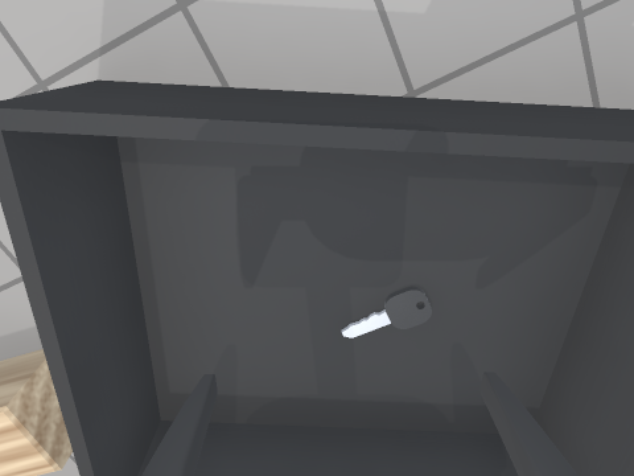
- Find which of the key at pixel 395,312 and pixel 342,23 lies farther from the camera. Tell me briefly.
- The key at pixel 395,312, by depth.
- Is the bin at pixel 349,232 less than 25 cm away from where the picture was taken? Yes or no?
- yes
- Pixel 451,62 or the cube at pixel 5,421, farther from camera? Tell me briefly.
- The cube at pixel 5,421 is farther.
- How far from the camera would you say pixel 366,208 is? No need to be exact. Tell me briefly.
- Depth: 17 cm.
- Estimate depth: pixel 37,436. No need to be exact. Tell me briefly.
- Approximately 18 cm.
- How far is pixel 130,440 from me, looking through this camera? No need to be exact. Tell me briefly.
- It's about 19 cm away.
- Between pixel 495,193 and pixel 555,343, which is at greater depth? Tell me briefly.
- Pixel 555,343 is deeper.
